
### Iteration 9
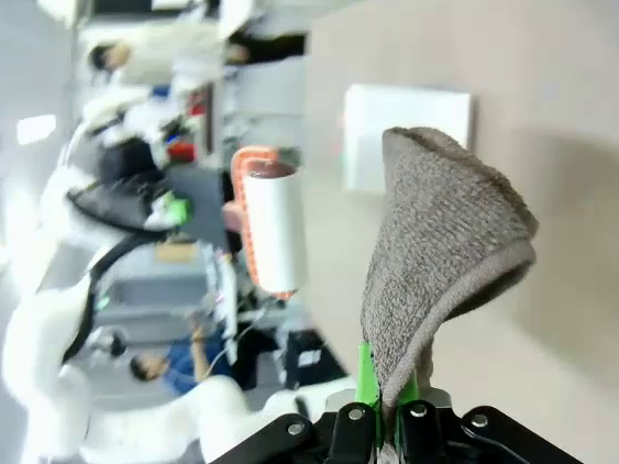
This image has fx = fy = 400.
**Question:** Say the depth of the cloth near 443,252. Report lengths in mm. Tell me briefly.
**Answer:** The cloth near 443,252 sits 111 millimetres from the camera.


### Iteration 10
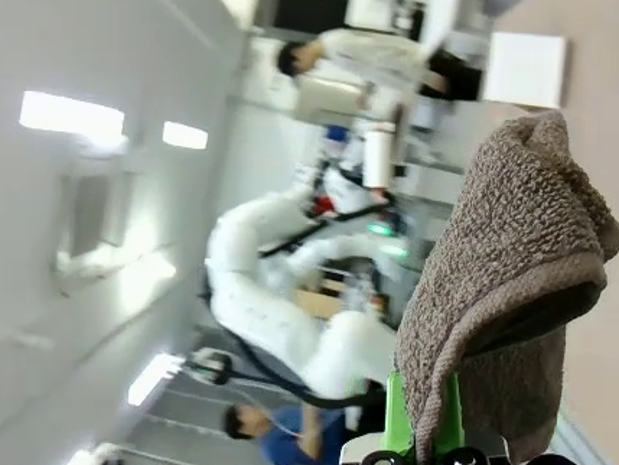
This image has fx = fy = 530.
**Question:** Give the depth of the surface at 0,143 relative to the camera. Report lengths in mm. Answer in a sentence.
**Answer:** The surface at 0,143 appears at a camera distance of 2128 millimetres.

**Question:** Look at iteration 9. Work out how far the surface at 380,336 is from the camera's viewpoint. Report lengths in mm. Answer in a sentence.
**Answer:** The camera sees the surface at 380,336 at a depth of 120 millimetres.

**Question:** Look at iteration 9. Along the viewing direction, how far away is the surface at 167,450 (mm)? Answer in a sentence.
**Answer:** The distance from the camera to the surface at 167,450 comes out to 638 millimetres.

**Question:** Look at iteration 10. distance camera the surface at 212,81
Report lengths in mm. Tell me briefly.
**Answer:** The depth of the surface at 212,81 is 5298 millimetres.

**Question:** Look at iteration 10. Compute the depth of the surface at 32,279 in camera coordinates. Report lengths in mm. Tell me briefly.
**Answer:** The surface at 32,279 sits 2594 millimetres from the camera.

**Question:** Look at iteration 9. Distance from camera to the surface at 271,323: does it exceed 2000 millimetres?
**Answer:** Yes.

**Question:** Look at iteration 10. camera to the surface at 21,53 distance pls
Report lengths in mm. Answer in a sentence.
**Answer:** From where the picture was taken, the surface at 21,53 is about 2136 millimetres away.

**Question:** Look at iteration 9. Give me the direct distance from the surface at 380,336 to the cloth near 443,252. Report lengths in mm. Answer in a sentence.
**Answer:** Going straight from the surface at 380,336 to the cloth near 443,252 covers 32 millimetres.

